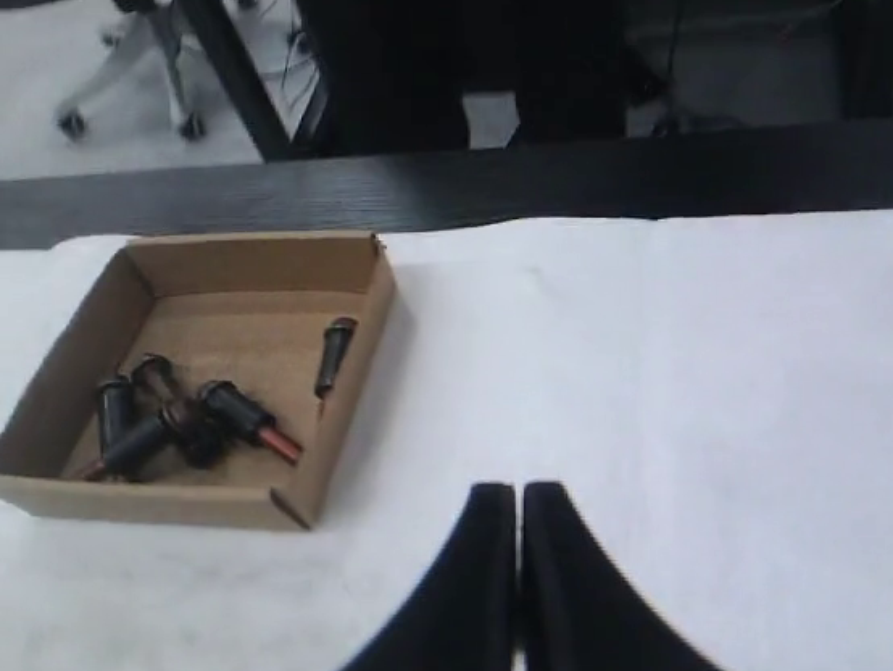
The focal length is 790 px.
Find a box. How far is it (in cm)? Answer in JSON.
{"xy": [179, 502], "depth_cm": 34.5}
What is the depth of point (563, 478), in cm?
34.5
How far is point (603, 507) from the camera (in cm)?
33.3
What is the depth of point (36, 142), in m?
1.86
